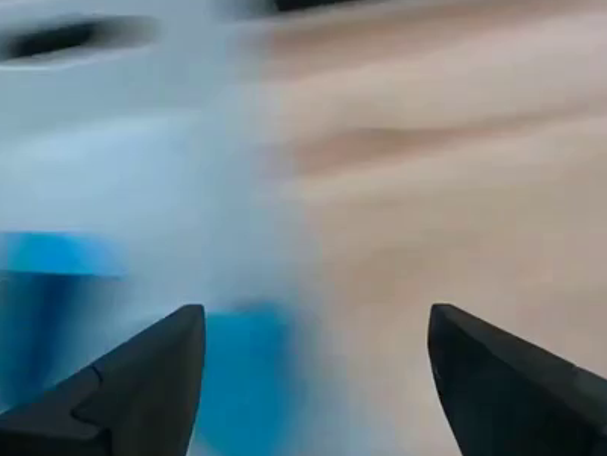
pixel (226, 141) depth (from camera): 255 millimeters
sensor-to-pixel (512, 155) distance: 282 millimeters
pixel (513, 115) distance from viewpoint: 290 millimeters
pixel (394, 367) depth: 235 millimeters
